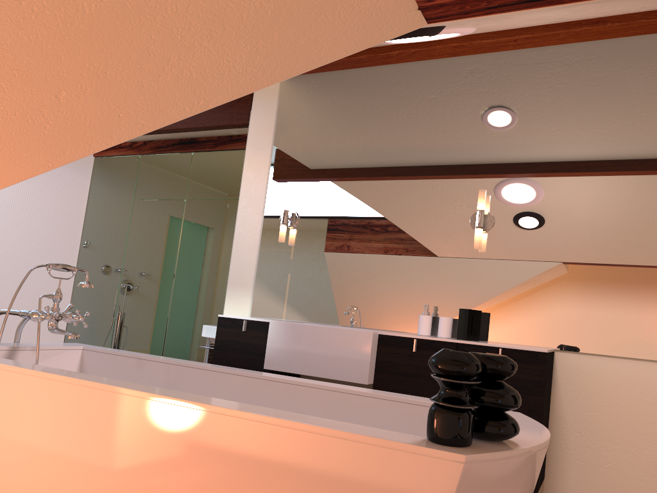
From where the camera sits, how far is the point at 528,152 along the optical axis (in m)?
3.12

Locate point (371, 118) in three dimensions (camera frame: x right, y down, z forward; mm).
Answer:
(269, -951, 3587)

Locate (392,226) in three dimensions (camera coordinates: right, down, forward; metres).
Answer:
(0.38, -0.26, 3.40)

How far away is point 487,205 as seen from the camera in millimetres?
3166

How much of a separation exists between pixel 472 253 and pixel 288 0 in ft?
7.65

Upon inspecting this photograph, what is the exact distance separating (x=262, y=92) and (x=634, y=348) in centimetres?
285

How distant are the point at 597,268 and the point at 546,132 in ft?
2.59

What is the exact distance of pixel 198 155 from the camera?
5.55m

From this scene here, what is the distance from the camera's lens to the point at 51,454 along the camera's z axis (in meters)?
1.69

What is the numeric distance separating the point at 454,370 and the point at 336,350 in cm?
176

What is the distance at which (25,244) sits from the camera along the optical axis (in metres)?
5.52

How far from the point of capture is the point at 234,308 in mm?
3826

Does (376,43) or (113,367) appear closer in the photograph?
(376,43)

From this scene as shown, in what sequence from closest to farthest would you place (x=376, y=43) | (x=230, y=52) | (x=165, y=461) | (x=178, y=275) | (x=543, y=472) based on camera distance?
1. (x=230, y=52)
2. (x=376, y=43)
3. (x=165, y=461)
4. (x=543, y=472)
5. (x=178, y=275)

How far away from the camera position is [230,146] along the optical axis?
537 centimetres

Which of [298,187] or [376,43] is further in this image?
[298,187]

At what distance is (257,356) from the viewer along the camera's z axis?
3.26m

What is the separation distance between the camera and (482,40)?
89.1 inches

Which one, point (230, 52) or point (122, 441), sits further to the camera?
point (122, 441)

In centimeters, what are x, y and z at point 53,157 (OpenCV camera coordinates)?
(-57, -23, 119)

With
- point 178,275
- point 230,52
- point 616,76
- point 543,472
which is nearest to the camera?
point 230,52

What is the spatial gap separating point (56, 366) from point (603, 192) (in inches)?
109

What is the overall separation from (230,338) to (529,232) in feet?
5.86
